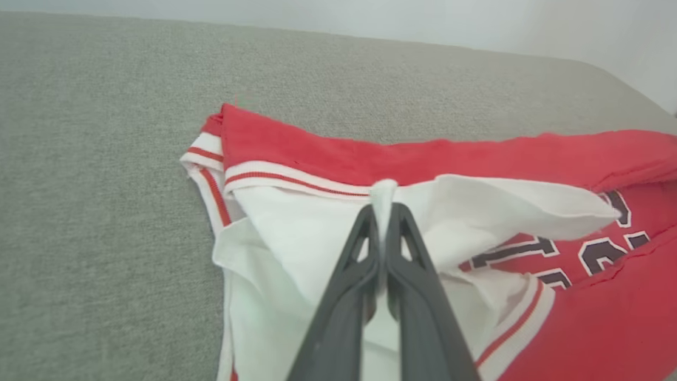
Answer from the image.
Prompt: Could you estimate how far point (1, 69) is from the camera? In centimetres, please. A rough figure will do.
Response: The z-distance from the camera to point (1, 69) is 23 centimeters.

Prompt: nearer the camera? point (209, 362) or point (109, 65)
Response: Looking at point (209, 362) and point (109, 65), what sits nearer the lens is point (209, 362).

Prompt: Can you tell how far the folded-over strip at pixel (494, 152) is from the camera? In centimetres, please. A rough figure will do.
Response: In camera coordinates, the folded-over strip at pixel (494, 152) has a depth of 25 centimeters.

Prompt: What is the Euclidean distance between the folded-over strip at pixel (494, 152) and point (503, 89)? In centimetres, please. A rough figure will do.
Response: As the crow flies, the folded-over strip at pixel (494, 152) to point (503, 89) is 16 centimeters.

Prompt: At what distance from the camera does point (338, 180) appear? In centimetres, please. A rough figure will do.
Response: Seen from the camera, point (338, 180) lies at a depth of 19 centimeters.

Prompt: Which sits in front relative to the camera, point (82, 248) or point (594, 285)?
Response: Between point (594, 285) and point (82, 248), the nearer to the camera turns out to be point (82, 248).

